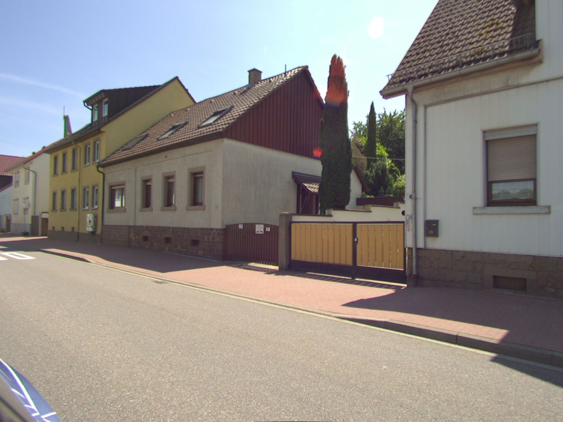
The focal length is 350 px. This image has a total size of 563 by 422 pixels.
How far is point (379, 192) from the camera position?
21.9 metres

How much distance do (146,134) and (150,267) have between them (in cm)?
1100

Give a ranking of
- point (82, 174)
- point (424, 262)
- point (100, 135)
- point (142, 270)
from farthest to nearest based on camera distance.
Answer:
point (82, 174) → point (100, 135) → point (142, 270) → point (424, 262)

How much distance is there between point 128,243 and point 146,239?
68.0 inches

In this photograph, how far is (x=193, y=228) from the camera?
14.5m

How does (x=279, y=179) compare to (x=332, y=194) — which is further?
(x=279, y=179)

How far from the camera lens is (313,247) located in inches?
403

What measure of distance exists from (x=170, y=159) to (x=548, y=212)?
1384 centimetres

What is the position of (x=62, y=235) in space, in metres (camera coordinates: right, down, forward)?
(-15.83, 1.71, 26.28)

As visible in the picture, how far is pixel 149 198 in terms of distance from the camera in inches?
713

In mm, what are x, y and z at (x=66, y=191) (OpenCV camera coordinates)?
(-15439, -1364, 26103)

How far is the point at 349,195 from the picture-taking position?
1303 centimetres

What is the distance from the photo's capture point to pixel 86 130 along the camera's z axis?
26.5 m

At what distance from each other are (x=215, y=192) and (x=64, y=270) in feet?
17.7

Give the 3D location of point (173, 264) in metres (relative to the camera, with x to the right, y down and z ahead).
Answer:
(-3.78, 1.85, 12.57)

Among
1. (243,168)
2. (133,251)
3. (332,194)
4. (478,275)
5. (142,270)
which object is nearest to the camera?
(478,275)

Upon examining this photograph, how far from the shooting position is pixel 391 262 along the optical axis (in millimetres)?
8511

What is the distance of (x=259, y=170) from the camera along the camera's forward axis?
1455 centimetres

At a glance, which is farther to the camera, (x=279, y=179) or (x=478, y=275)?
(x=279, y=179)

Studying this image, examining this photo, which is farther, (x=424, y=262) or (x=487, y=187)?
(x=424, y=262)

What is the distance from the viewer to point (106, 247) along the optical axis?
19.5m

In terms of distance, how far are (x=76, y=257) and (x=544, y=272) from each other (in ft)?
50.5

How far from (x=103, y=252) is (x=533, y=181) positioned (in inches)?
667
